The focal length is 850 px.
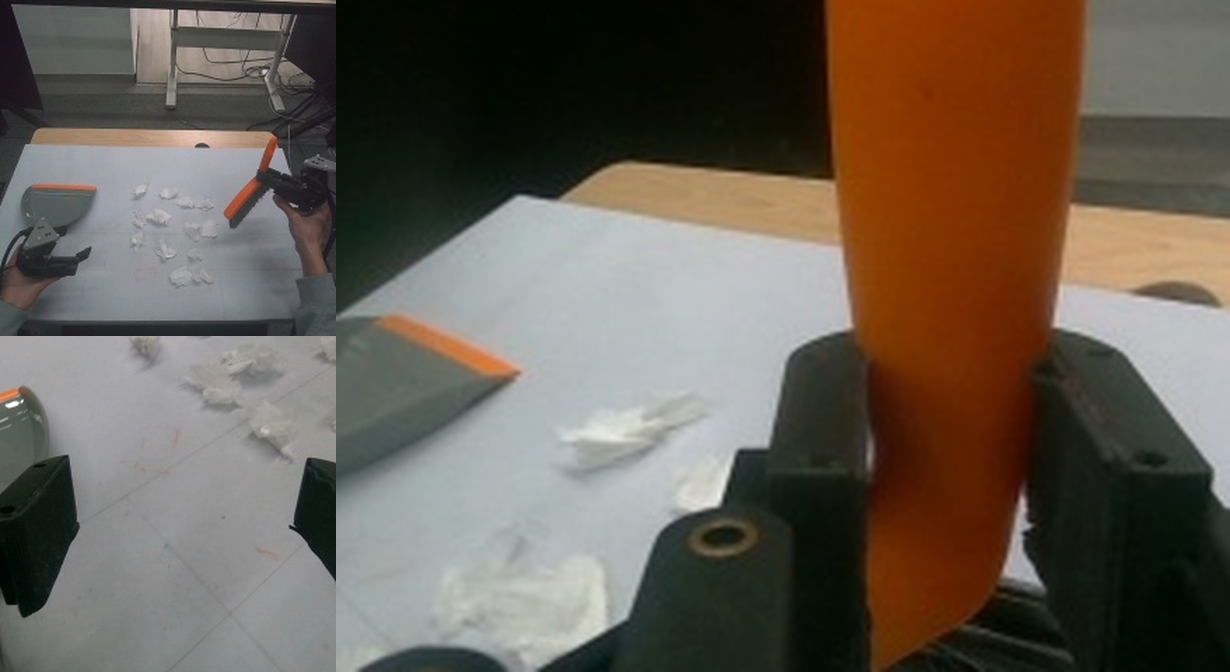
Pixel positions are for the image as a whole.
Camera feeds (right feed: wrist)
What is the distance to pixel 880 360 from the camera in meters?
0.096

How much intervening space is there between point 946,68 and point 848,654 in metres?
0.055

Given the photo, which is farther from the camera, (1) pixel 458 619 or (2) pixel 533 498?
(2) pixel 533 498

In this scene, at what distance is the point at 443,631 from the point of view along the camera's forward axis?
0.359 metres

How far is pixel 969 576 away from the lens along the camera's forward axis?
0.112 metres

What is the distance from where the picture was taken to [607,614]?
1.090 ft

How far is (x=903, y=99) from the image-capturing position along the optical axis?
81 mm

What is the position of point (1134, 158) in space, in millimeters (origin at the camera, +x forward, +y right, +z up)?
(1695, 727, 368)

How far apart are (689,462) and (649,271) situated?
19.4 cm

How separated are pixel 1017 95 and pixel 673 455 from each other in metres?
0.338

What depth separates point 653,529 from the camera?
1.197ft

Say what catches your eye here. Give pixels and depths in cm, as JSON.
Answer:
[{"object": "brush handle", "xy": [946, 239], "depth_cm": 8.6}]

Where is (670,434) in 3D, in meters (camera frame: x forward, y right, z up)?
(0.412, -0.053, -0.048)

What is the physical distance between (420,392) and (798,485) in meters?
0.501

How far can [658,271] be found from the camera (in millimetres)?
551

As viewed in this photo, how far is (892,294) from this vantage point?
0.299ft

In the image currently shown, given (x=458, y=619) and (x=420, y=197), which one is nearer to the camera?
(x=458, y=619)

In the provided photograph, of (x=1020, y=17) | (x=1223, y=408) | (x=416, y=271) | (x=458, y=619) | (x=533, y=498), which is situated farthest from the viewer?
(x=416, y=271)
